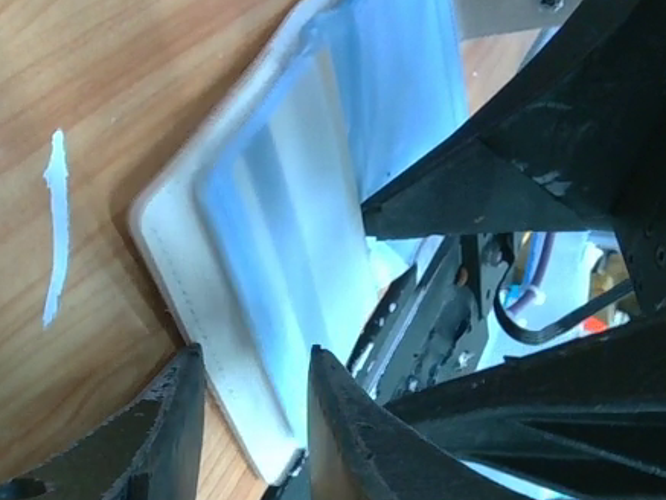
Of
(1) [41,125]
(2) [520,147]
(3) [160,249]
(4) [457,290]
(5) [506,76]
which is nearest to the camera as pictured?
(1) [41,125]

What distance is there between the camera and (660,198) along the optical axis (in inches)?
7.31

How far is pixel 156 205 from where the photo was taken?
0.126 metres

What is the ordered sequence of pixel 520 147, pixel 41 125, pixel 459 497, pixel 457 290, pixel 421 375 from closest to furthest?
pixel 459 497, pixel 41 125, pixel 520 147, pixel 421 375, pixel 457 290

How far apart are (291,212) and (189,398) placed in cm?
6.4

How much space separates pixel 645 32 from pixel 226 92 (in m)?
0.098

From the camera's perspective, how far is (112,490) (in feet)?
0.227

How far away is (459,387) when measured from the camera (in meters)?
0.153

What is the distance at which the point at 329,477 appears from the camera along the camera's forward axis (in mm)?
99

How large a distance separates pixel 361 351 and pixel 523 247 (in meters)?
0.232

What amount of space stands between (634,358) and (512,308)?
1.026ft

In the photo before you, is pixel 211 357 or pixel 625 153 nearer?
pixel 211 357

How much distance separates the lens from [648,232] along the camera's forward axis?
194 millimetres

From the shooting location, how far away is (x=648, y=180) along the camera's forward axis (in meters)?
0.192

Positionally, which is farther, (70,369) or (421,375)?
(421,375)

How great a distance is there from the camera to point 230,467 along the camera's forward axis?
17.1 centimetres

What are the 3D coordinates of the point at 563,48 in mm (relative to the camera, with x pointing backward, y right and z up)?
(-174, 57, 50)

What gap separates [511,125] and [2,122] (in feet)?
0.422

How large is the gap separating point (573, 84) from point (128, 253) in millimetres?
117

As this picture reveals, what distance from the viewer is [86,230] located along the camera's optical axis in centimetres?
11.7

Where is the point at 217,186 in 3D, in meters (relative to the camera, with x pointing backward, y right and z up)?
(-0.137, -0.025, 0.013)

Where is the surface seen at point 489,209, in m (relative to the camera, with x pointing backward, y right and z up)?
(-0.207, 0.047, 0.012)

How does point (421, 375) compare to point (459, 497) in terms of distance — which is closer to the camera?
point (459, 497)
